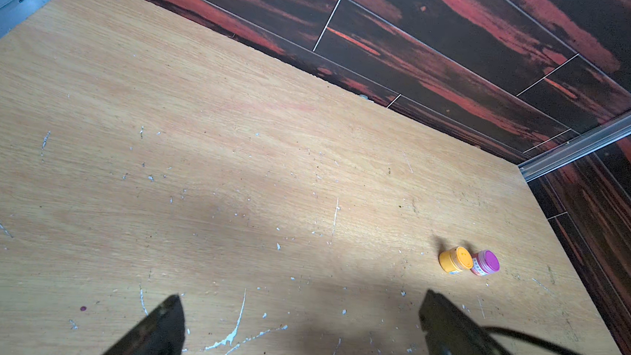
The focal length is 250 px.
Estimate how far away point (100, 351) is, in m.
0.196
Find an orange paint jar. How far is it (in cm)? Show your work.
Position in the image: (454, 260)
Opposite edges: (441, 265), (470, 255)
Size in the image = √((470 − 441)² + (265 − 255)²) = 31 px
Real size ≈ 4.5 cm
Depth = focal length × real size / size in the image = 250 × 4.5 / 31 = 36.3 cm
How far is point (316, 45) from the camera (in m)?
0.475
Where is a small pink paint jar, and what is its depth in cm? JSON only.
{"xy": [486, 264], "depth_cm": 40.2}
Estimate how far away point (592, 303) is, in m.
0.539
